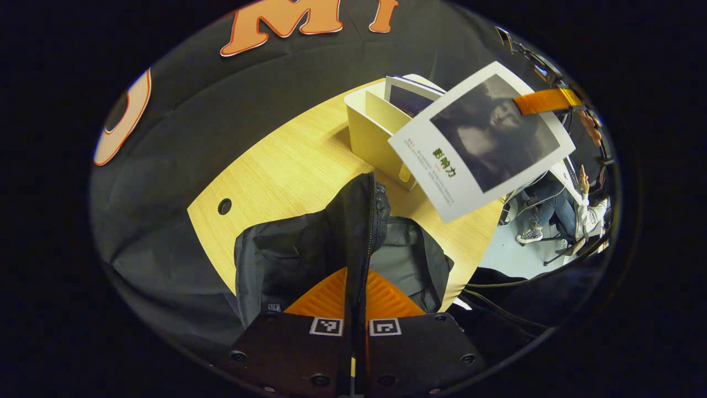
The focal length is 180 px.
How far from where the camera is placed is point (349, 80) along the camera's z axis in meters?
0.582

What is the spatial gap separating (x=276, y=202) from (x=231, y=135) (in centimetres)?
29.0

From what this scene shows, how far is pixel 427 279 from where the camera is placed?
0.307m

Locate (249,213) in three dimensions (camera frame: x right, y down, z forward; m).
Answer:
(-0.272, 0.031, 0.411)

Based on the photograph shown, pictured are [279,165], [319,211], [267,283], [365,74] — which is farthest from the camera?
[365,74]

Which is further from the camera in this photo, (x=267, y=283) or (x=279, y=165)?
(x=279, y=165)

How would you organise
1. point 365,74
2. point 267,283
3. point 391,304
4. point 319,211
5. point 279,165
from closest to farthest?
point 391,304 → point 267,283 → point 319,211 → point 279,165 → point 365,74

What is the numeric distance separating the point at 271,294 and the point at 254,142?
1.751 ft

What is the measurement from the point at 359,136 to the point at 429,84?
0.368m

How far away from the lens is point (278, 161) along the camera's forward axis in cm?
48.1

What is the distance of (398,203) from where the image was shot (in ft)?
1.326

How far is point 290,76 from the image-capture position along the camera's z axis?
38.0cm

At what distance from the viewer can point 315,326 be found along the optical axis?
6.1 centimetres

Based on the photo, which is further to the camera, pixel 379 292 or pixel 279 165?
pixel 279 165

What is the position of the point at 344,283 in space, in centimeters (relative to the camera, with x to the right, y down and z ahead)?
(-0.5, 6.2, 10.9)

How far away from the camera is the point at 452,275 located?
0.321 metres

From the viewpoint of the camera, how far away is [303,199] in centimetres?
42.0

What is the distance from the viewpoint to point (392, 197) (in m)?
0.412

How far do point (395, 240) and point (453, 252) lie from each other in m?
0.149

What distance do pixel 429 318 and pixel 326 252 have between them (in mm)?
286

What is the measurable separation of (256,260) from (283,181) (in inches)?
9.61

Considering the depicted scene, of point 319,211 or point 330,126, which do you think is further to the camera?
point 330,126

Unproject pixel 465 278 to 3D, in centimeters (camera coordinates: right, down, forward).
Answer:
(26.2, 20.0, 31.2)
